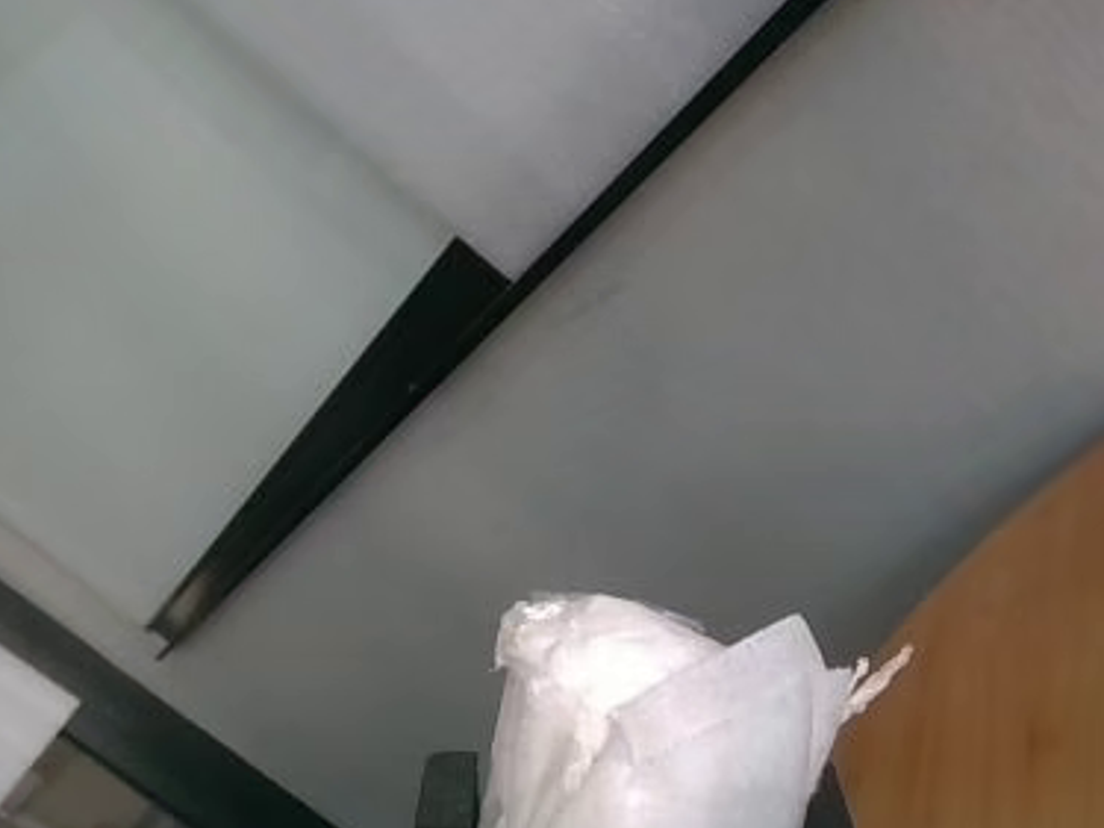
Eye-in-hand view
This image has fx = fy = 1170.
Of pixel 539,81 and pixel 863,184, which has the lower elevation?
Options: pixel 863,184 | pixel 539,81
pixel 863,184
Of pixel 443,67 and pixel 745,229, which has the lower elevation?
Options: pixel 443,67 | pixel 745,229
pixel 745,229
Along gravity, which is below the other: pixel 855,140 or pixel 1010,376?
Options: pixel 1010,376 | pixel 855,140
pixel 1010,376
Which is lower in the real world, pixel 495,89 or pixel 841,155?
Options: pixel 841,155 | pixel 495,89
pixel 841,155
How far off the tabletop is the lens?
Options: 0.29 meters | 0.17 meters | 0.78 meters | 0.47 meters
0.29 meters
